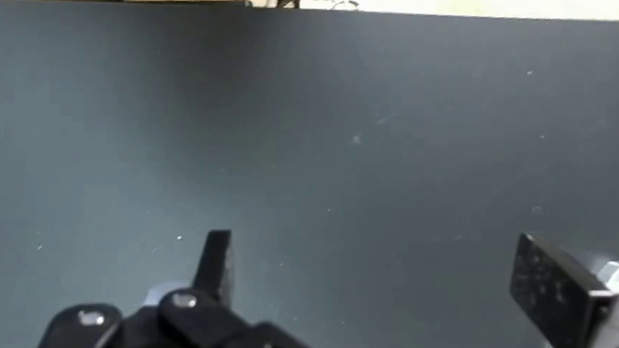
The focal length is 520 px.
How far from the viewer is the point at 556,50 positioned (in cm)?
55.5

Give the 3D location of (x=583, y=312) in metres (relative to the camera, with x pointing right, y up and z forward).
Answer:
(0.066, -0.034, 0.129)

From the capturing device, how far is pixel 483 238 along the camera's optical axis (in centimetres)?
55.1

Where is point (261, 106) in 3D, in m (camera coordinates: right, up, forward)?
(-0.045, 0.063, 0.485)

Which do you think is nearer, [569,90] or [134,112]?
[134,112]

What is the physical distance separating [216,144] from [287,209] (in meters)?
0.092

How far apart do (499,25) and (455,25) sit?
4.9 centimetres

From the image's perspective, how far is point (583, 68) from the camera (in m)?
0.564

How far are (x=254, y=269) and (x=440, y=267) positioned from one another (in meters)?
0.192

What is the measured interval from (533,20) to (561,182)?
0.169m

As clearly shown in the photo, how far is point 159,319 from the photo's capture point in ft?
0.355

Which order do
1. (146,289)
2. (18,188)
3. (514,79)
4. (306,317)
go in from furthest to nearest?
1. (514,79)
2. (306,317)
3. (146,289)
4. (18,188)

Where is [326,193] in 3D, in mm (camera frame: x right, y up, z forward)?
(16, -19, 506)

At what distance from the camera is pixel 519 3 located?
1489 millimetres

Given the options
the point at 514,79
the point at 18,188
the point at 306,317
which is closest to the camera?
the point at 18,188

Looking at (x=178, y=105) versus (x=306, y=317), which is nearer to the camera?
(x=178, y=105)

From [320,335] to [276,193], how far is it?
15.1 cm

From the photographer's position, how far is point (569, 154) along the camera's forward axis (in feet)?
1.863

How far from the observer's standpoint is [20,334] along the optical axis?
44.8cm

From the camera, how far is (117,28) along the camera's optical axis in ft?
1.477

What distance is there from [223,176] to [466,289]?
280 mm

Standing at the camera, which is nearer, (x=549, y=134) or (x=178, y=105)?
(x=178, y=105)

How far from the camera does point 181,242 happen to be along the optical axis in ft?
1.564
